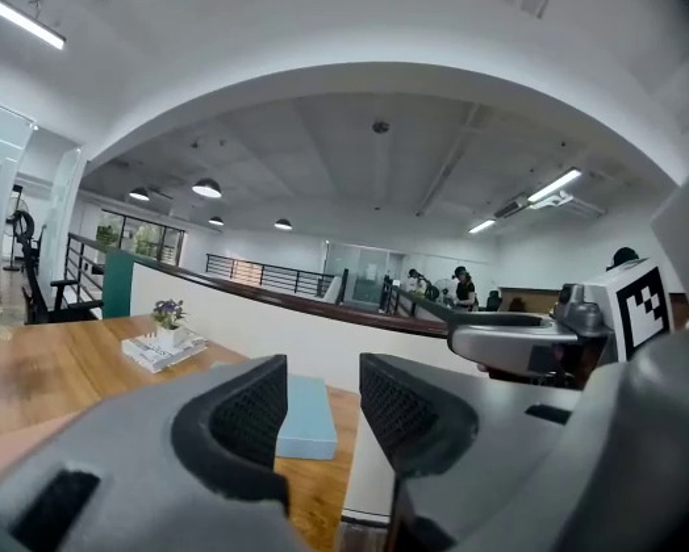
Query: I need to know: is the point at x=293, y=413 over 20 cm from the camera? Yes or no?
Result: yes
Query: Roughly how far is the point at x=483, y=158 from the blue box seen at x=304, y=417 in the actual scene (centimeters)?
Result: 409.8
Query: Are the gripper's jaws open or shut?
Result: The gripper's jaws are open, with a gap between them.
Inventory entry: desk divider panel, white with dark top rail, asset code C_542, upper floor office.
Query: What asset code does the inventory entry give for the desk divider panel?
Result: The asset code given for the desk divider panel is C_542.
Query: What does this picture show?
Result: It shows a wide-angle view past a gripper's jaws of a wooden desk with a few objects on it, in a bright office with white walls, hanging lamps and people in the background.
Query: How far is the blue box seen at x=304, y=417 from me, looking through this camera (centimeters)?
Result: 36.8
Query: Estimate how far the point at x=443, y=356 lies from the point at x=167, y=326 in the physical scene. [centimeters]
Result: 86.7
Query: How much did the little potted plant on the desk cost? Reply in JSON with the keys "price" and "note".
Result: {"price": null, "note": "The photo does not show what the plant cost."}
